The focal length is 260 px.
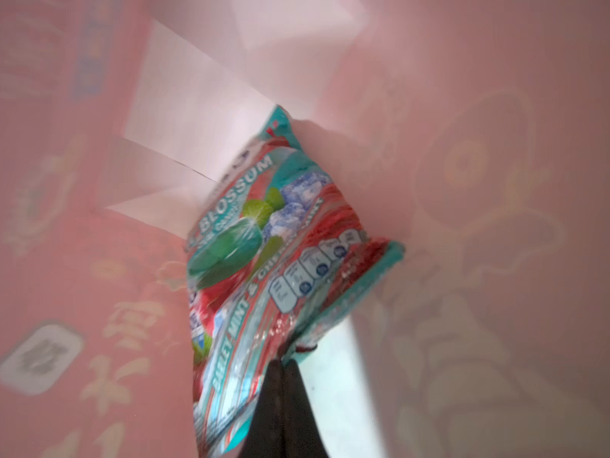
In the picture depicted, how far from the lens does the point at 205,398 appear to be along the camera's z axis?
0.380 ft

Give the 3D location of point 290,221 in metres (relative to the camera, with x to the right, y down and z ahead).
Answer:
(-0.008, -0.004, 0.130)

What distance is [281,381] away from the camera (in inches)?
3.16

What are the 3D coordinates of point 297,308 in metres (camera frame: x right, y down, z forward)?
(-0.004, 0.031, 0.108)

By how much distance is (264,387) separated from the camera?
78 mm

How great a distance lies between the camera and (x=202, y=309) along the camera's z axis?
0.440 feet

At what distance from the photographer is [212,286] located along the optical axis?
0.445ft

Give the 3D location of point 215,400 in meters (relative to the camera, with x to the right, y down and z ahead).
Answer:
(-0.040, 0.071, 0.112)

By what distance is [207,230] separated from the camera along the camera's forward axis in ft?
0.502

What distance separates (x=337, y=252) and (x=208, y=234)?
0.268 ft

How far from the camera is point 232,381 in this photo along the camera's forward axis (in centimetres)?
11.0

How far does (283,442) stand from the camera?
0.063 metres

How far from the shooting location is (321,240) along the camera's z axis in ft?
0.383

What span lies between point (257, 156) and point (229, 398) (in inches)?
4.76
